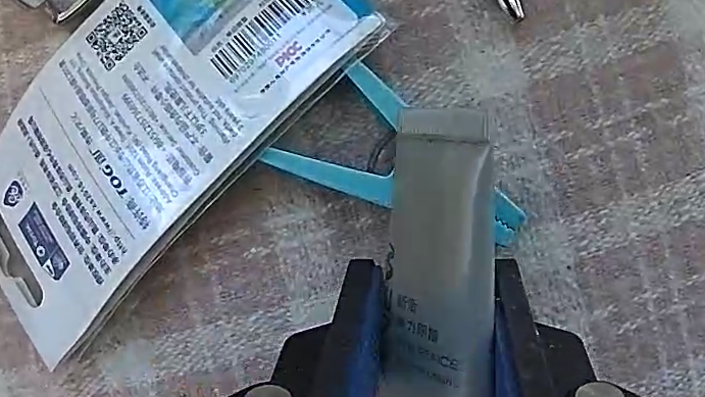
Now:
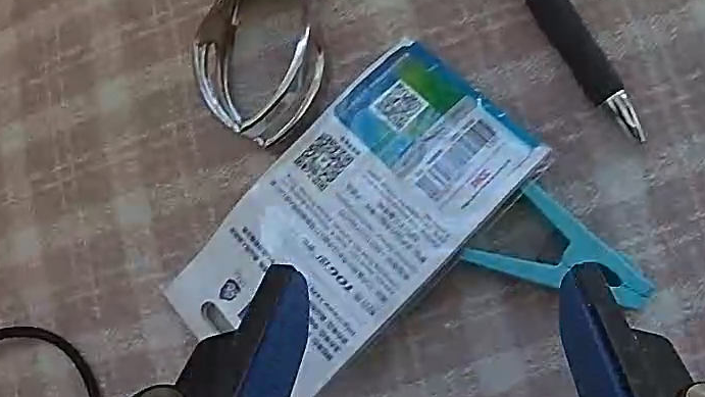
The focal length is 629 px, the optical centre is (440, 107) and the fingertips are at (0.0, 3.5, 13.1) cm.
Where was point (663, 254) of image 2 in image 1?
[550, 172]
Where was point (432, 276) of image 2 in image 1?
[219, 179]
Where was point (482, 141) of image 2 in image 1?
[297, 7]
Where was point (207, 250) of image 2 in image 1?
out of view
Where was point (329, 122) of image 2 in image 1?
out of view
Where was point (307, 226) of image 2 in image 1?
[88, 114]
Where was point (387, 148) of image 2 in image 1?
[184, 18]
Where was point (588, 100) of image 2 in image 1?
out of view
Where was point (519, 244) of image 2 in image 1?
[348, 149]
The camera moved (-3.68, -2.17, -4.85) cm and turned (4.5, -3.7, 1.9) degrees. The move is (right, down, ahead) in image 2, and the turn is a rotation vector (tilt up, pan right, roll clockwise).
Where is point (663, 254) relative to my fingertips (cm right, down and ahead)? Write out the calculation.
In image 1: (550, 172)
Lens distortion: too large to triangulate
Depth ≈ 19.0 cm
Right of the camera ≈ 7.2 cm
Down from the camera ≈ 4.7 cm
Offset = (right, down, depth) − fingertips = (7.2, 4.7, 19.0) − (0.0, 3.5, 13.1) = (7.2, 1.2, 5.9) cm
Between the fingers? no
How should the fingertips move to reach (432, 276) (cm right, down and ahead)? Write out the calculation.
In image 1: (219, 179)
Lens distortion: small
Corrected for the turn = (219, 179) rotated by (-4.5, 3.7, -1.9) degrees = (265, 234)
Parallax in x = 265 − 432 = -167 px
Pixels from centre = 265 − 440 = -175 px
Depth = (focal length × move right − pixels from centre × move ahead) / parallax = (629 × (-3.68) − (-175) × (-4.85)) / (-167) = (-2314.72 − 848.75) / (-167) = -3163.47 / (-167) = 18.9 cm
Right of the camera = (x − centre x) × depth / focal length = (432 − 440) × 18.9 / 629 = -0.2 cm
Down from the camera = (y − centre y) × depth / focal length = (276 − 107) × 18.9 / 629 = 5.1 cm
Offset = (right, down, depth) − fingertips = (-0.2, 5.1, 18.9) − (0.0, 3.5, 13.1) = (-0.2, 1.6, 5.8) cm
Between the fingers? no
